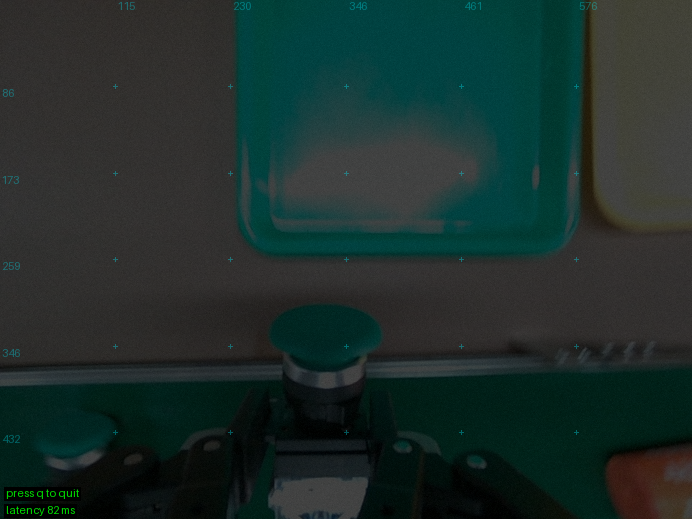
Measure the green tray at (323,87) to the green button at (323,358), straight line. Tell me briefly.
Close to 9.9 in.
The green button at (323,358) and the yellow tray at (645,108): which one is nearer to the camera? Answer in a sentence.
The green button is in front.
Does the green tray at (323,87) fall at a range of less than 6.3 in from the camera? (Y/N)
N
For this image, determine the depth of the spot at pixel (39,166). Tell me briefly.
Roughly 12.9 in from the viewpoint.
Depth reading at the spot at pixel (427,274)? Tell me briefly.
Around 13.1 in.
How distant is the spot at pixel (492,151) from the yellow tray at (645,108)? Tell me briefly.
Roughly 5.0 in.
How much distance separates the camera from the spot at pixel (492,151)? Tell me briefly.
12.9 in.
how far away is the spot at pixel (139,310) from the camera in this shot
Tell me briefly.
About 13.1 in.
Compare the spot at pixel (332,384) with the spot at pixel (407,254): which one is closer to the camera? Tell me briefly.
Looks like the spot at pixel (332,384).
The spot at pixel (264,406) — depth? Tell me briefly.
About 5.9 in.
